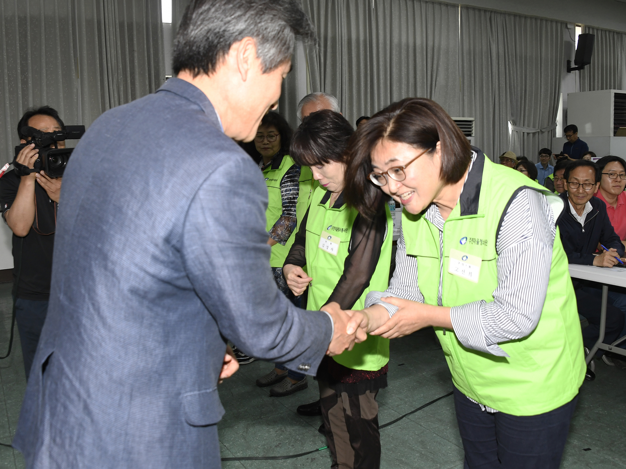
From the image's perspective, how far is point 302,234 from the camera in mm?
2170

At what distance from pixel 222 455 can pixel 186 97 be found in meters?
1.90

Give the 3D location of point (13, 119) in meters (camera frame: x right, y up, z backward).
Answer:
(-3.49, 1.34, -5.77)

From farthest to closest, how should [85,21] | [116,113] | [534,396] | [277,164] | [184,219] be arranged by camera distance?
[85,21] → [277,164] → [534,396] → [116,113] → [184,219]

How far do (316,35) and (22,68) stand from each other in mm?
6026

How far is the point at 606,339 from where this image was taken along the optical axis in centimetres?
324

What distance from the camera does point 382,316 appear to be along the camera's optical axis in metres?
1.29

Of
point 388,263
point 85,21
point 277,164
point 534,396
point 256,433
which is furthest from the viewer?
point 85,21

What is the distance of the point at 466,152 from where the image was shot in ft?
3.80

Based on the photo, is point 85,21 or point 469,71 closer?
point 85,21

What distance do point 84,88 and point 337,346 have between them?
238 inches

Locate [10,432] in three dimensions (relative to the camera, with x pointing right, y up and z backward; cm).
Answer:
(-153, -101, -251)

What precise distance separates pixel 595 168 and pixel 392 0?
5.81 metres

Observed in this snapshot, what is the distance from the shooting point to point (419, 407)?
8.73 ft

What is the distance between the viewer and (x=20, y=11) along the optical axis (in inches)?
226

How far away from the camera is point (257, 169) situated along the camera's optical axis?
2.54ft

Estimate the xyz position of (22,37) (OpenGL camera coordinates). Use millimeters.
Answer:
(-3385, 2298, -5767)

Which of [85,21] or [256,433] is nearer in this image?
[256,433]

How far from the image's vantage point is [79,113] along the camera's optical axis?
19.9 ft

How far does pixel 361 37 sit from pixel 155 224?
25.1 ft

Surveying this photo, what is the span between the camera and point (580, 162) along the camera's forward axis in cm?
324

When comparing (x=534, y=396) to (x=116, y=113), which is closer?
(x=116, y=113)

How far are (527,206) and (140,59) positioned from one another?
6241 millimetres
